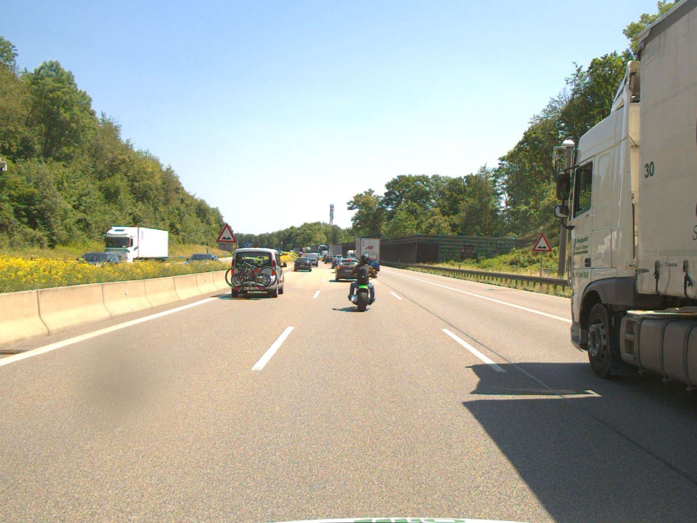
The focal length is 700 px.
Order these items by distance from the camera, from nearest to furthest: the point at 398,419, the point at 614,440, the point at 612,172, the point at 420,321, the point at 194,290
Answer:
the point at 614,440
the point at 398,419
the point at 612,172
the point at 420,321
the point at 194,290

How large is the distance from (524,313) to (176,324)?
1028 centimetres

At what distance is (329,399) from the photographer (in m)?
7.78

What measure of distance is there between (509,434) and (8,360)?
7689mm

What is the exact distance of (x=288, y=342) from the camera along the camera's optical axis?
1290 cm

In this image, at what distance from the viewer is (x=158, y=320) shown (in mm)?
17267

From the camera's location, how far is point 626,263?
852 centimetres

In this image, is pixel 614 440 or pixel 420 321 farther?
pixel 420 321

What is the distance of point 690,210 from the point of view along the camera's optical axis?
23.8 ft

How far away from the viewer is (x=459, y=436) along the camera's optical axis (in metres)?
6.23

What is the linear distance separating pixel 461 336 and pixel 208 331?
5.24 metres

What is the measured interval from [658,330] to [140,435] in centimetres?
566

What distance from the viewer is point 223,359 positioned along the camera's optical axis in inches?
421

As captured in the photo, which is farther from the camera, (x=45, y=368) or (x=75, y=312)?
(x=75, y=312)

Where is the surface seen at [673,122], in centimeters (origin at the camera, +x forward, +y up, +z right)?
(719, 137, 338)

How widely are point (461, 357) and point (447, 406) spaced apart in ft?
12.8

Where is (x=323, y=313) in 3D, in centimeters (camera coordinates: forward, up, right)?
(2008, -141, -70)

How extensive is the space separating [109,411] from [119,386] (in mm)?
1318

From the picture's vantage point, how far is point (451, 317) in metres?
19.1

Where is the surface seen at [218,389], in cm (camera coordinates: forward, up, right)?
(842, -145, -154)

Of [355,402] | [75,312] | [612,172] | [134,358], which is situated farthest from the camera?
[75,312]

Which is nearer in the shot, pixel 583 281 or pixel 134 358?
pixel 583 281

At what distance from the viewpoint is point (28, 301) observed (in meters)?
13.0
